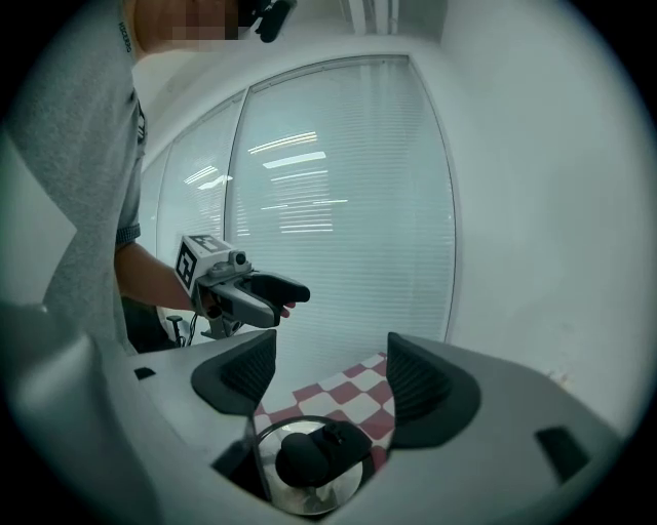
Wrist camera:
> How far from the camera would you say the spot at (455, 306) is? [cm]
48.8 cm
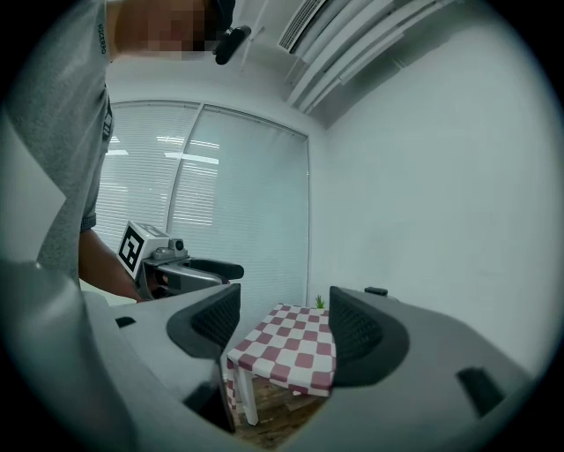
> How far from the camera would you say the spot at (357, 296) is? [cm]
6.5 cm
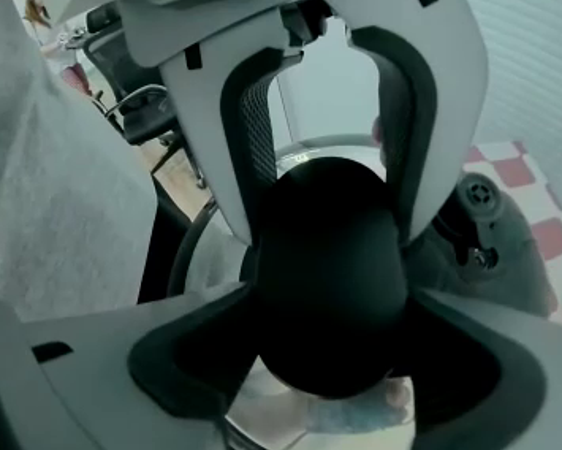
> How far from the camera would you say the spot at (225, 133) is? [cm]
8.3 cm
